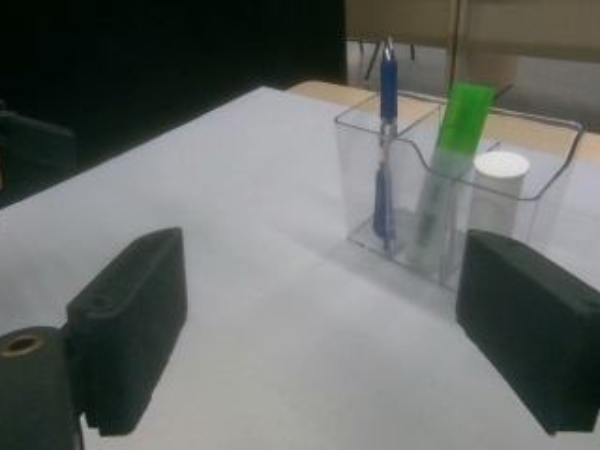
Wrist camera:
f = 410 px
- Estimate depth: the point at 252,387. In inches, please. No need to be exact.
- 9 in
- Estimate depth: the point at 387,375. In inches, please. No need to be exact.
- 9 in
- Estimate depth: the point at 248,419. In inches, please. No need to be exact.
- 9 in
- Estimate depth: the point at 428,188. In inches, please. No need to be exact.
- 9 in
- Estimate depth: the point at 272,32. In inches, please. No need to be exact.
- 46 in
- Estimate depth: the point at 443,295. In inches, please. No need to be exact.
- 11 in
